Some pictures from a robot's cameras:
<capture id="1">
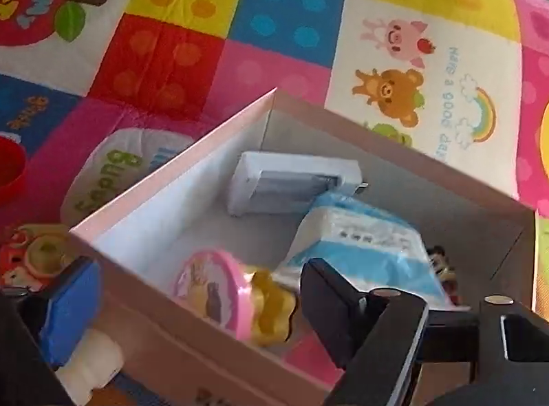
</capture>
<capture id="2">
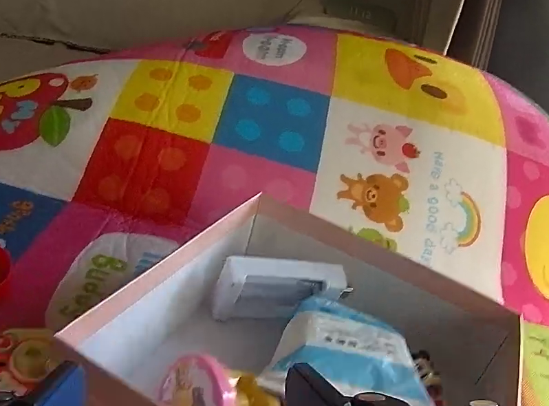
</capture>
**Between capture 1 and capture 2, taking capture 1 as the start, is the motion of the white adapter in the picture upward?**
no

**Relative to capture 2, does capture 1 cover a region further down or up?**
down

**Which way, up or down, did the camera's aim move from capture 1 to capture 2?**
up

